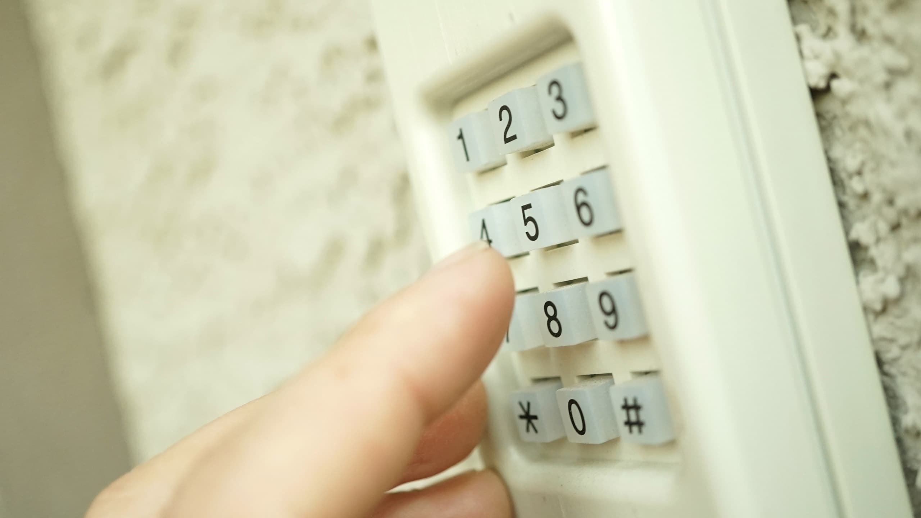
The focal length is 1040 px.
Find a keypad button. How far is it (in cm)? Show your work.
Pixel: (642, 411)
Endpoints: (629, 381), (658, 443)
Size in the image = √((658 − 629)² + (443 − 381)²) = 68 px
Physical size ≈ 1.0 cm
Depth = focal length × physical size ÷ size in the image = 1040 × 1.0 ÷ 68 = 15.3 cm
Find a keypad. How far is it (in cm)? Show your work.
Pixel: (549, 264)
Endpoints: (516, 79), (610, 458)
Size in the image = √((610 − 516)² + (458 − 79)²) = 390 px
Physical size ≈ 6.1 cm
Depth = focal length × physical size ÷ size in the image = 1040 × 6.1 ÷ 390 = 16.3 cm
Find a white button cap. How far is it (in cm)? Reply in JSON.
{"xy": [566, 100], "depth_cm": 15.6}
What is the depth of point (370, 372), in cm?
14.2
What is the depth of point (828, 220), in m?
0.16
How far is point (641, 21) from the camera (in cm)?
14.5
